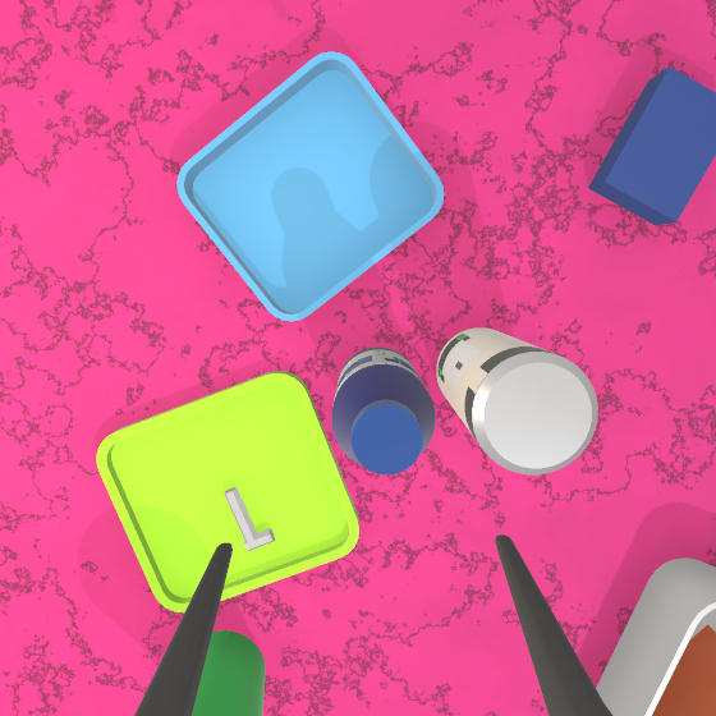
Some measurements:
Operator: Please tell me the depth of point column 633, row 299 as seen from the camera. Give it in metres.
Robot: 0.389 metres
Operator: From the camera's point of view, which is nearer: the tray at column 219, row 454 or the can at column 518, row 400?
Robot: the can
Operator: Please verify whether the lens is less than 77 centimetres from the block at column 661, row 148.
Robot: yep
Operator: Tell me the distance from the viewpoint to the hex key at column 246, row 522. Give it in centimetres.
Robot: 39.7 centimetres
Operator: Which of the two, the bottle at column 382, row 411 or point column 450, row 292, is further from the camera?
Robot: point column 450, row 292
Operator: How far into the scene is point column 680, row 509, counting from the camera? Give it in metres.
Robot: 0.406 metres
